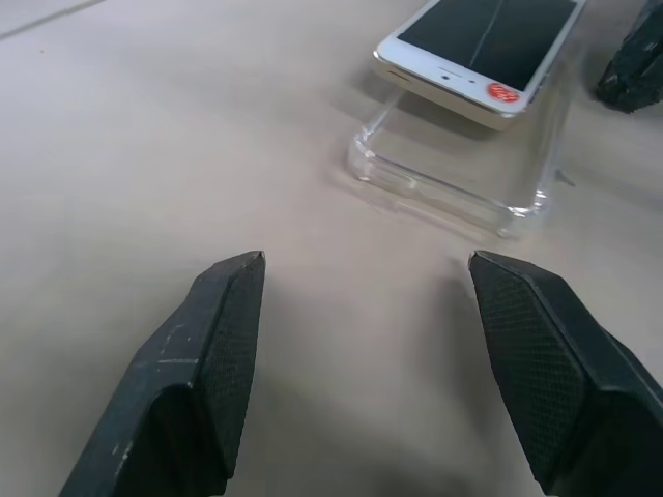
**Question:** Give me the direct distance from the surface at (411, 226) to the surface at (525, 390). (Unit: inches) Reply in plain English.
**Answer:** The surface at (411, 226) and the surface at (525, 390) sit about 2.3 in from each other.

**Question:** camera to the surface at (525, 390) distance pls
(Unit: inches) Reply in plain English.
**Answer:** Along the camera's viewing axis, the surface at (525, 390) is 2.8 in out.

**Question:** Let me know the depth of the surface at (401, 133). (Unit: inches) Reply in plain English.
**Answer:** The surface at (401, 133) has a depth from the camera of 5.5 in.

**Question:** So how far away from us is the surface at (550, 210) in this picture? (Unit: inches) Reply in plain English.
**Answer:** The range from the camera to the surface at (550, 210) is 4.9 in.

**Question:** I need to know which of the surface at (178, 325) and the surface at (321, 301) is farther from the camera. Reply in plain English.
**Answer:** Of the surface at (178, 325) and the surface at (321, 301), the more remote from the camera is the surface at (321, 301).

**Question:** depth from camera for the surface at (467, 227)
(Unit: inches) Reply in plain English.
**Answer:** The photo places the surface at (467, 227) at a depth of 4.8 in.

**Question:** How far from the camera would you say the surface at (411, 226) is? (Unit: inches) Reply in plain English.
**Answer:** The camera sees the surface at (411, 226) at a depth of 4.8 in.

